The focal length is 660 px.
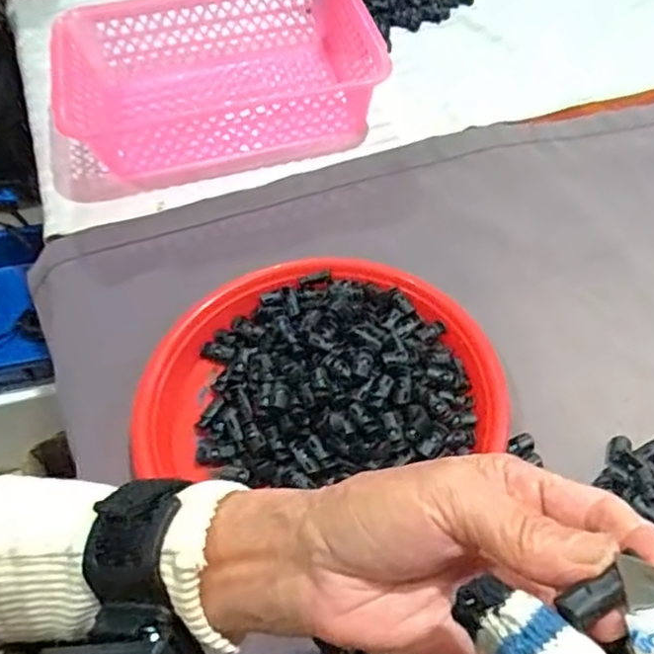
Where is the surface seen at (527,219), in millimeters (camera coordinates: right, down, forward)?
(185, -99, 598)

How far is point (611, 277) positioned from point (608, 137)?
0.177m

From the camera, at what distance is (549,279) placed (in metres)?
0.568

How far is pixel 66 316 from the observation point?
614 mm

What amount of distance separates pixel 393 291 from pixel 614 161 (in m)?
0.282

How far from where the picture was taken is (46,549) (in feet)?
0.918

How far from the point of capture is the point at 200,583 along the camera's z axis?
0.832ft

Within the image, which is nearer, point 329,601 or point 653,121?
point 329,601

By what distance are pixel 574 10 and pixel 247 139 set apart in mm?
463

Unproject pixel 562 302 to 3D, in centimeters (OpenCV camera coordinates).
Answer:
(20.2, -2.1, 55.4)

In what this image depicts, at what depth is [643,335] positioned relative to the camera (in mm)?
526

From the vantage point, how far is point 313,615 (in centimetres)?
22.8

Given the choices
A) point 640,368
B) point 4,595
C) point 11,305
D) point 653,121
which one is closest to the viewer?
point 4,595

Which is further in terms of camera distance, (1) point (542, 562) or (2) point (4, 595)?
(2) point (4, 595)

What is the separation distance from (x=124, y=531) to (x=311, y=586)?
7.8 centimetres

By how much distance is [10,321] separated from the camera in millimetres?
951

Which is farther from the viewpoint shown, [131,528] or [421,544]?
[131,528]

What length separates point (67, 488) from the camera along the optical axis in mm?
309

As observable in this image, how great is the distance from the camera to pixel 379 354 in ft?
1.575

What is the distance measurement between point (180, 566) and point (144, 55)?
66.6cm

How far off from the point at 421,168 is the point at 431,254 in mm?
99

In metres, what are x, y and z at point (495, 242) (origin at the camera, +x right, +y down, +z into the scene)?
(0.155, -0.077, 0.596)

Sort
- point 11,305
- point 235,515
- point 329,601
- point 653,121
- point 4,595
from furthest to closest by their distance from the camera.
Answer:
point 11,305, point 653,121, point 4,595, point 235,515, point 329,601
